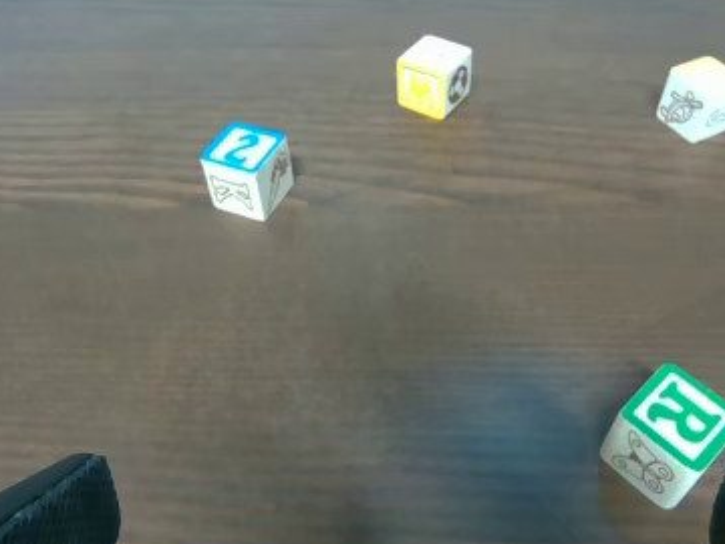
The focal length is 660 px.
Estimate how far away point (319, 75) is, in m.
0.388
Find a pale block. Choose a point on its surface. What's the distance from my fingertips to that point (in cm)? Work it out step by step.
Where the fingertips would meet: at (403, 492), depth ≈ 9.5 cm
Pale block: at (246, 160), depth ≈ 28.6 cm
Forward = object depth - fingertip depth = 28.6 - 9.5 = 19.1 cm
Right of the fingertips ≈ -7.1 cm
Down from the fingertips ≈ -7.8 cm
Straight-line distance = √(forward² + right² + down²) = √(19.1² + (-7.1)² + (-7.8)²) = 21.8 cm
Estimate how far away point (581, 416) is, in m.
0.241
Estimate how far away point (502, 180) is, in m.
0.327
